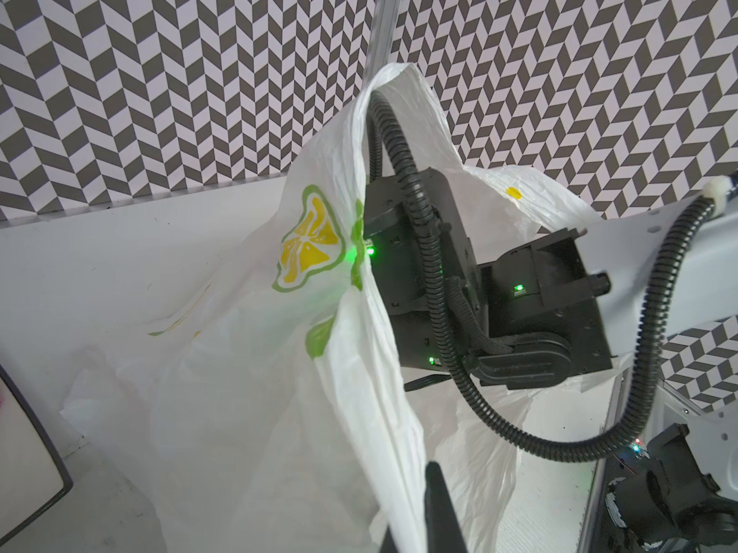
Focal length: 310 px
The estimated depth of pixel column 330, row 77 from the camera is 63 centimetres.
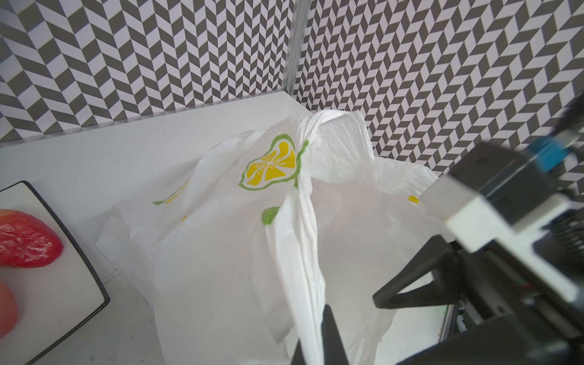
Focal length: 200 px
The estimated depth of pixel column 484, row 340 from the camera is 11 centimetres.
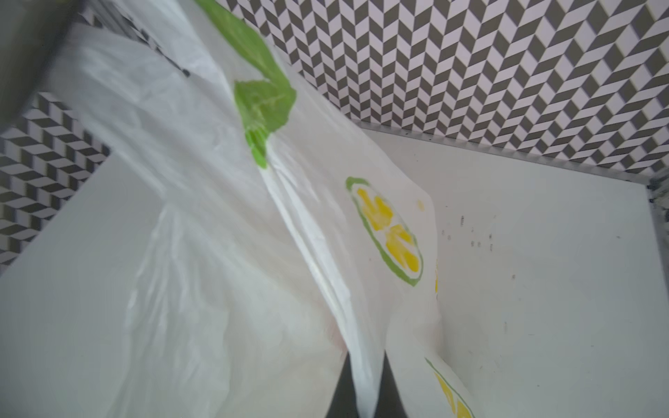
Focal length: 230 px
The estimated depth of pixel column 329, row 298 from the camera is 8 centimetres.
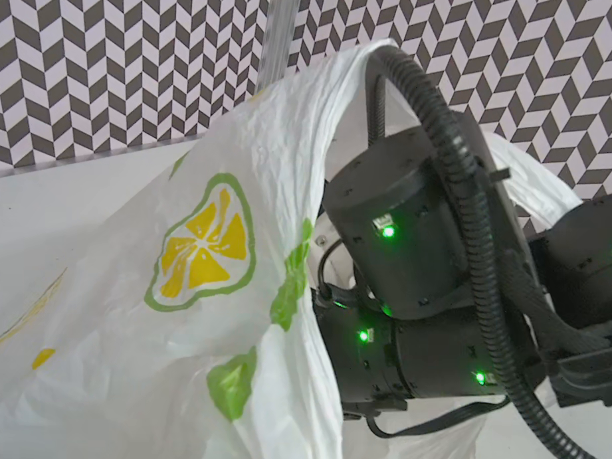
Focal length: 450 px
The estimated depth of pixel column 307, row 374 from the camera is 9 centimetres.
